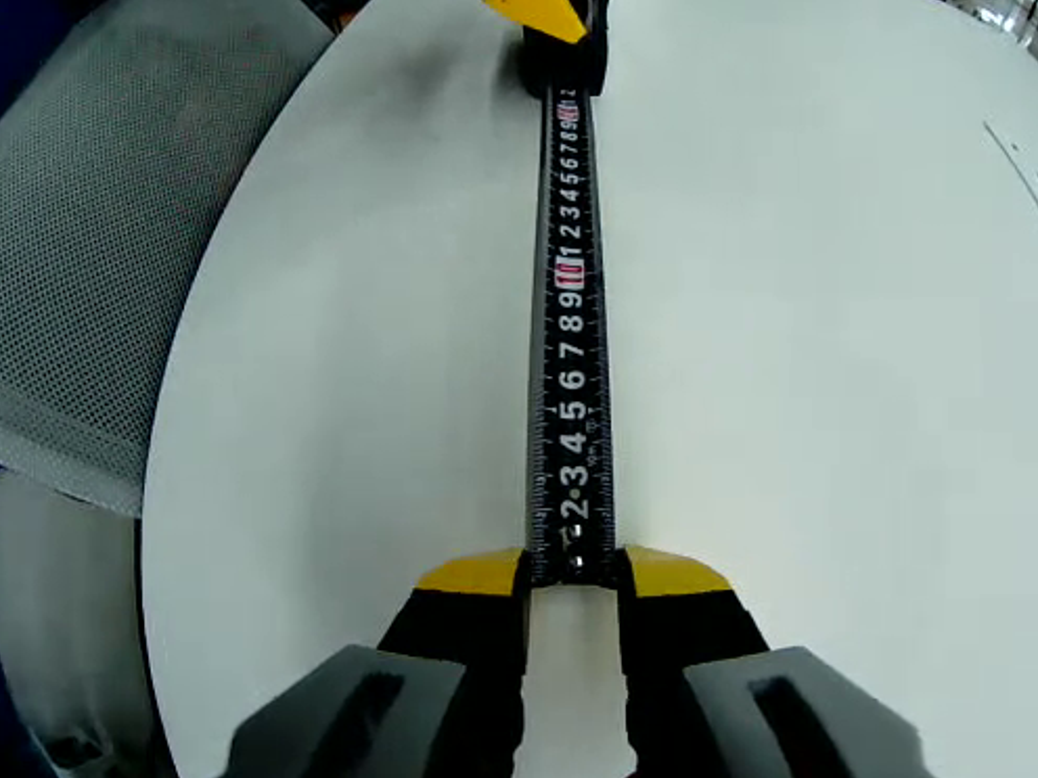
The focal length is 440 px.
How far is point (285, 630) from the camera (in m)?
0.120
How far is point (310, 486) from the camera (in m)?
0.144
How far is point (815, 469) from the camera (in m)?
0.133
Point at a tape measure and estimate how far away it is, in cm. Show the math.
Pixel: (570, 362)
Edges: (534, 335), (605, 335)
Span in pixels = 605 - 534 = 71 px
Actual span ~ 2.3 cm
Depth = focal length * actual span / span in pixels = 440 * 2.3 / 71 = 14.3 cm
